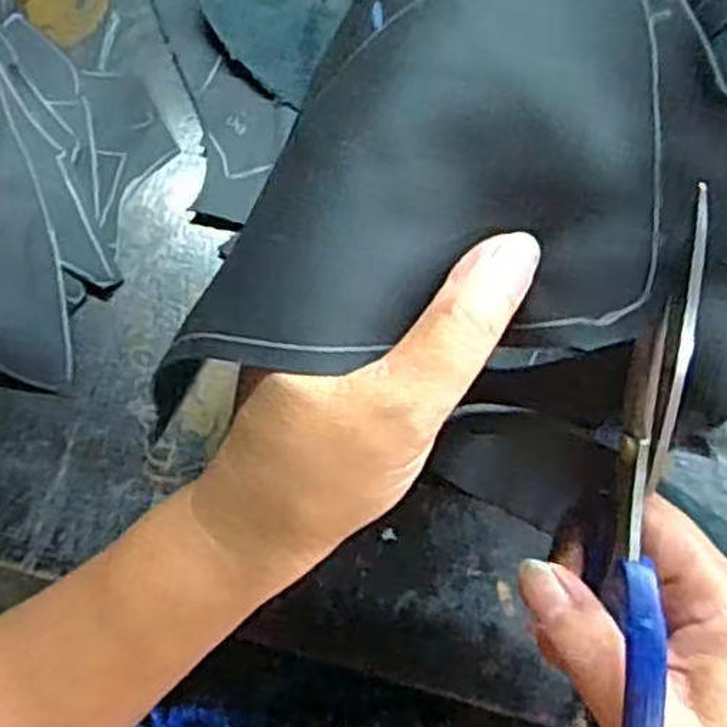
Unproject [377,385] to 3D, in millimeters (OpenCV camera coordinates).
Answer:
(4, 5, 232)

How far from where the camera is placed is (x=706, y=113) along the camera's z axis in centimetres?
22.2

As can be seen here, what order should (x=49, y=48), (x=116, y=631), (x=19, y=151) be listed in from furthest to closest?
(x=49, y=48)
(x=19, y=151)
(x=116, y=631)

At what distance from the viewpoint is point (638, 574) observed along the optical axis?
0.880 ft

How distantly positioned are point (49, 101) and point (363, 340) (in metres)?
0.278

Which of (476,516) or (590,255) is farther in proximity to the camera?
(476,516)

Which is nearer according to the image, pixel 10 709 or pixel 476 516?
pixel 10 709

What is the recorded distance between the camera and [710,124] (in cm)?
22.2

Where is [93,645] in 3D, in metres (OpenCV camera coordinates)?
(-0.080, 0.083, 0.266)

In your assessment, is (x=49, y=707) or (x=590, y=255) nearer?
(x=590, y=255)

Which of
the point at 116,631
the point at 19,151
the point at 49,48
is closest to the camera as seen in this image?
the point at 116,631

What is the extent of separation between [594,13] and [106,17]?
0.332 meters

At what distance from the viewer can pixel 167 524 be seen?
0.868ft

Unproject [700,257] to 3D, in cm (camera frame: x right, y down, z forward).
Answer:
(8.7, -2.8, 22.9)

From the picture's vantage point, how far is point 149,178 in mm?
448

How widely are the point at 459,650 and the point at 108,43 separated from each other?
0.354m

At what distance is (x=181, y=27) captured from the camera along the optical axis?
463 mm

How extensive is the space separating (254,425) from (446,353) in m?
0.056

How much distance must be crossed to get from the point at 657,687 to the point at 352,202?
16.5 centimetres

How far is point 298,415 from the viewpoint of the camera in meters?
0.234

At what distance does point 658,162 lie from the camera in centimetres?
23.0

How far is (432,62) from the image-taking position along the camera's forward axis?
22.3 cm
